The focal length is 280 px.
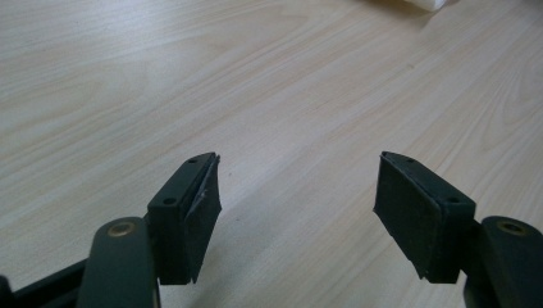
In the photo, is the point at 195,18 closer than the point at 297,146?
No

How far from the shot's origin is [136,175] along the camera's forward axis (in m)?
0.14

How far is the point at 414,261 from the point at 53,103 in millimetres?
186

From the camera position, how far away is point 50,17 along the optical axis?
0.18 meters

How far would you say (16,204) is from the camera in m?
0.12

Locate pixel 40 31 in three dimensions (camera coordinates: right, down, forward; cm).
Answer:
(-14.5, -7.7, 17.3)

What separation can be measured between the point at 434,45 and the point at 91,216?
287 mm

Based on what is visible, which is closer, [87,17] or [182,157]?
[182,157]

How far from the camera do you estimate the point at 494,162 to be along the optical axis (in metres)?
0.19

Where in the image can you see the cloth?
(425, 3)

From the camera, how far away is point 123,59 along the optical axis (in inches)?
6.87

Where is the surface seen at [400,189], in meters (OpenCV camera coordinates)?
(0.039, 0.011, 0.085)

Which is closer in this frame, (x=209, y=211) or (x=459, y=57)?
(x=209, y=211)

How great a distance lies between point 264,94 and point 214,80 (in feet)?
0.11

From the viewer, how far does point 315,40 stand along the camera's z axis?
219 mm

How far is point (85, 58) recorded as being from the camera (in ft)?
0.56

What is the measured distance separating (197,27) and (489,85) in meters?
0.24

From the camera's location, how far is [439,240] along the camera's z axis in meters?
0.07
